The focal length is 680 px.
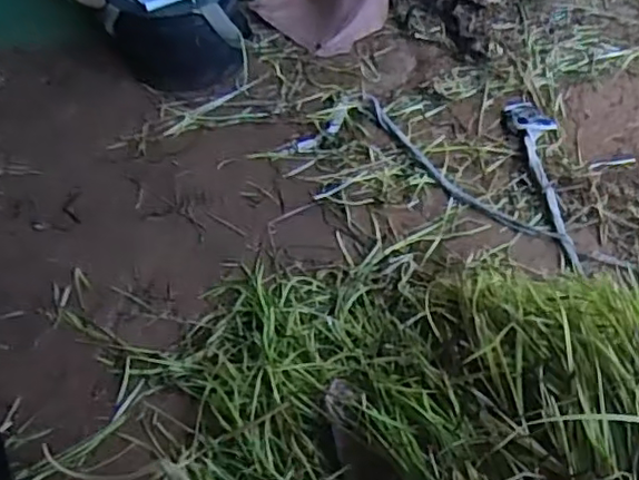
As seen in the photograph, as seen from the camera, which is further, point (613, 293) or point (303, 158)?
point (303, 158)

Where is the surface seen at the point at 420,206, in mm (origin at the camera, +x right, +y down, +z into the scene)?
(181, -56, 1196)

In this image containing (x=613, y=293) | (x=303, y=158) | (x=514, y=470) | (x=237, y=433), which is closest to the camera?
(x=514, y=470)

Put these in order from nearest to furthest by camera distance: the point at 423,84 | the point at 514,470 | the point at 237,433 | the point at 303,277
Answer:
the point at 514,470
the point at 237,433
the point at 303,277
the point at 423,84

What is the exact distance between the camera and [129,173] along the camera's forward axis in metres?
1.347

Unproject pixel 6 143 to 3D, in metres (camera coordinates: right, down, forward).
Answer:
(-0.618, -0.183, 1.476)

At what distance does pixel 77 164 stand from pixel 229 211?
353 millimetres

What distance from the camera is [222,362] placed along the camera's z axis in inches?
38.46

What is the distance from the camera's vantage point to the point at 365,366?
88.2cm

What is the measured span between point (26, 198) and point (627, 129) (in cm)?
113.1

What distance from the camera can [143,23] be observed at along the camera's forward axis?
146.9 cm

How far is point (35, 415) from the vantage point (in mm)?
968

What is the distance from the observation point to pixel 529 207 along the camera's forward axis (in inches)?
45.73

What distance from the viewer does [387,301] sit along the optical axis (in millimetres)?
1041

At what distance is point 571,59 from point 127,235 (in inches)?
38.36

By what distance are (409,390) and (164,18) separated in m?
0.987

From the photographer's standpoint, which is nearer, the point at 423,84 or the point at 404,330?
the point at 404,330

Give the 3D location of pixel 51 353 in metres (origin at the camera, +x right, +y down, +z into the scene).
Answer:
(-0.396, 0.175, 1.053)

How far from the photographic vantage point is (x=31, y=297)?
1.154m

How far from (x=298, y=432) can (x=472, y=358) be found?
24.5 centimetres

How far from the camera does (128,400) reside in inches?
38.32

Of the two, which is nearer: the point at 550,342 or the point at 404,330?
the point at 550,342

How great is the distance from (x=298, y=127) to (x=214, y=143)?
6.62 inches
